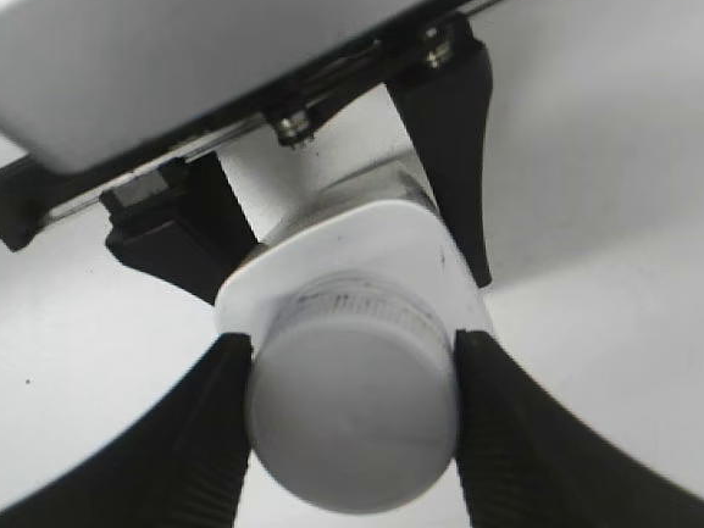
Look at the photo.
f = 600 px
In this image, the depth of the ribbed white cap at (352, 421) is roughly 10.1 centimetres.
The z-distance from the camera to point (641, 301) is 21.9 centimetres.
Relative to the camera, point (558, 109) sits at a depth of 20.9 centimetres.
